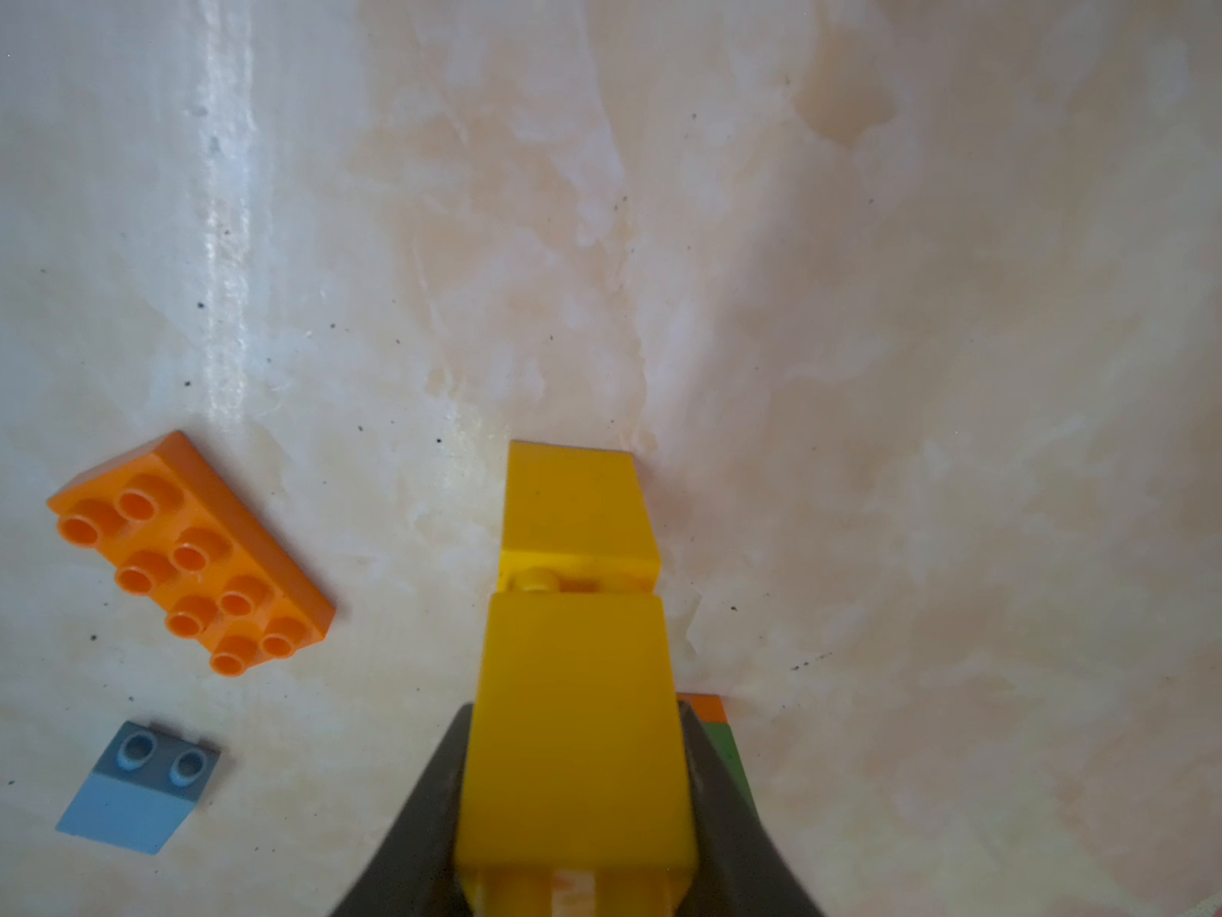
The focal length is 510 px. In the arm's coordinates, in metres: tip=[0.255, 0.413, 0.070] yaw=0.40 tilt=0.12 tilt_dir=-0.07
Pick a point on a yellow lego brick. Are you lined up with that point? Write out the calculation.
Yellow lego brick: pixel (577, 797)
Spot straight below the gripper: (548, 525)
Gap right in the image ≈ -0.002 m
Gap up in the image ≈ 0.023 m, ignoring height (the point only appears below the landing spot because of the viewpoint)
Image right, in the arm's axes = (cos(yaw), sin(yaw)) = (cos(0.40), sin(0.40)) = (0.921, 0.389)
Image up, in the arm's axes = (-sin(yaw), cos(yaw)) = (-0.389, 0.921)
Move = gap right · image right + gap up · image up = -0.002 · (0.921, 0.389) + 0.023 · (-0.389, 0.921) = (-0.011, 0.020) m
Target = tip + move = (0.255, 0.413) + (-0.011, 0.020) = (0.244, 0.433) m
Distance to move = √((-0.011)² + 0.020²) = 0.023 m
Lined up (within 0.02 m)? 0.023 ≥ 0.02, so no
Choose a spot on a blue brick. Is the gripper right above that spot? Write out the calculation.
Blue brick: pixel (139, 794)
Spot straight below the gripper: (548, 525)
Gap right in the image ≈ -0.134 m
Gap up in the image ≈ -0.083 m
Image right, in the arm's axes = (cos(yaw), sin(yaw)) = (cos(0.40), sin(0.40)) = (0.921, 0.389)
Image up, in the arm's axes = (-sin(yaw), cos(yaw)) = (-0.389, 0.921)
Move = gap right · image right + gap up · image up = -0.134 · (0.921, 0.389) + (-0.083) · (-0.389, 0.921) = (-0.091, -0.129) m
Target = tip + move = (0.255, 0.413) + (-0.091, -0.129) = (0.164, 0.284) m
Distance to move = √((-0.091)² + (-0.129)²) = 0.158 m
Lined up (within 0.02 m)? 0.158 ≥ 0.02, so no
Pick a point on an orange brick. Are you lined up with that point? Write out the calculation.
Orange brick: pixel (149, 507)
Spot straight below the gripper: (548, 525)
Gap right in the image ≈ -0.094 m
Gap up in the image ≈ 0.019 m
Image right, in the arm's axes = (cos(yaw), sin(yaw)) = (cos(0.40), sin(0.40)) = (0.921, 0.389)
Image up, in the arm's axes = (-sin(yaw), cos(yaw)) = (-0.389, 0.921)
Move = gap right · image right + gap up · image up = -0.094 · (0.921, 0.389) + 0.019 · (-0.389, 0.921) = (-0.094, -0.019) m
Target = tip + move = (0.255, 0.413) + (-0.094, -0.019) = (0.161, 0.394) m
Distance to move = √((-0.094)² + (-0.019)²) = 0.096 m
Lined up (within 0.02 m)? 0.096 ≥ 0.02, so no
